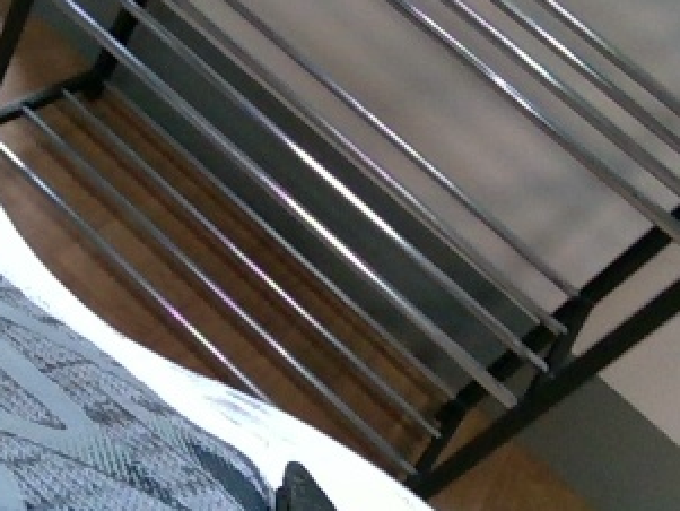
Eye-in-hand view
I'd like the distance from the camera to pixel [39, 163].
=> 85.5 cm
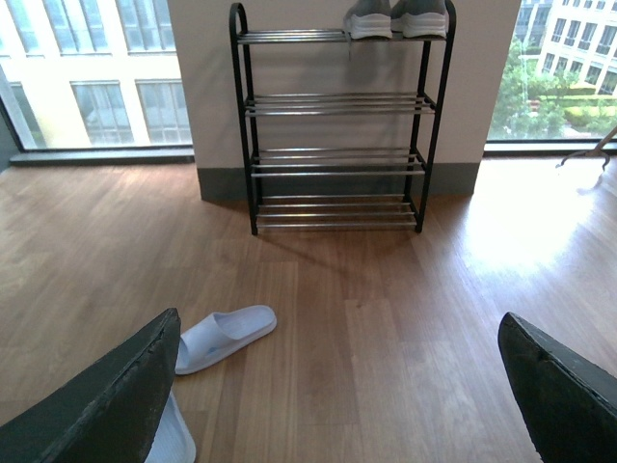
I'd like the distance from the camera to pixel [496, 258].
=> 100.0 cm
